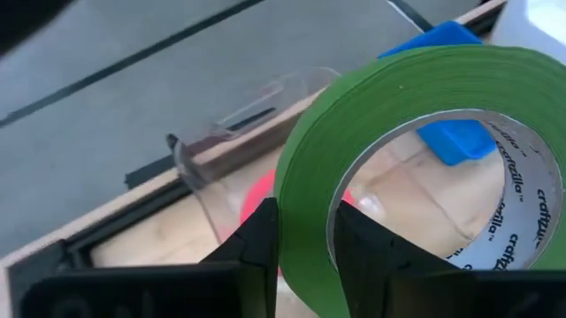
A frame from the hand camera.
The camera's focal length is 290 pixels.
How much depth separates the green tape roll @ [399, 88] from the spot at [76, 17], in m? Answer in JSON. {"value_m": 1.802}
